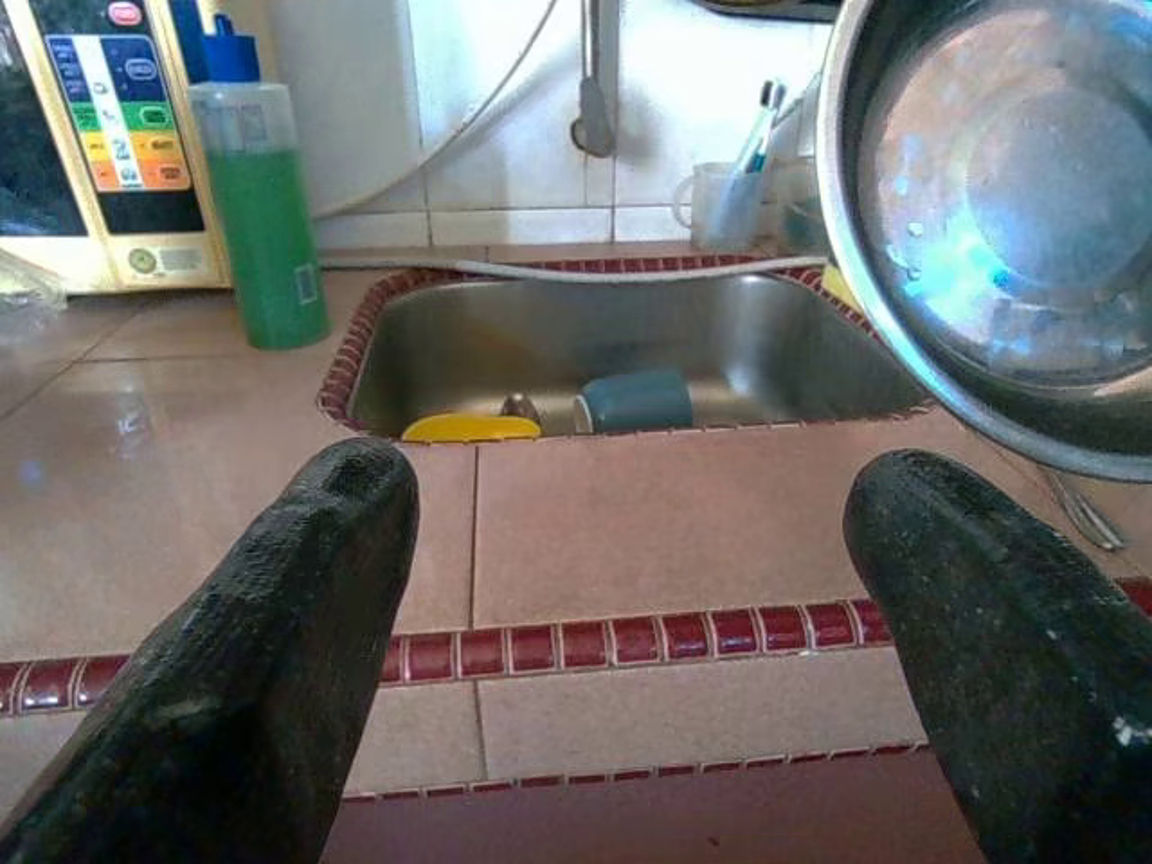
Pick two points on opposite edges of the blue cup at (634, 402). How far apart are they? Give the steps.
Real size ~ 9.5 cm
Edges: (582, 407), (688, 397)
Apparent size = sqrt((688 - 582)**2 + (407 - 397)**2) = 106 px
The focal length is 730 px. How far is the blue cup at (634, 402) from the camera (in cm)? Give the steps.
Distance from the camera = focal length * real size / apparent size = 730 * 9.5 / 106 = 65.4 cm
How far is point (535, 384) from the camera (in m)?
0.73
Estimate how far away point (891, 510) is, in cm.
9.3
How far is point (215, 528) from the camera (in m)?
0.33
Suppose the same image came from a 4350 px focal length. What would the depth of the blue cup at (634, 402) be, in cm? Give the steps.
Distance from the camera = focal length * real size / apparent size = 4350 * 9.5 / 106 = 389.9 cm
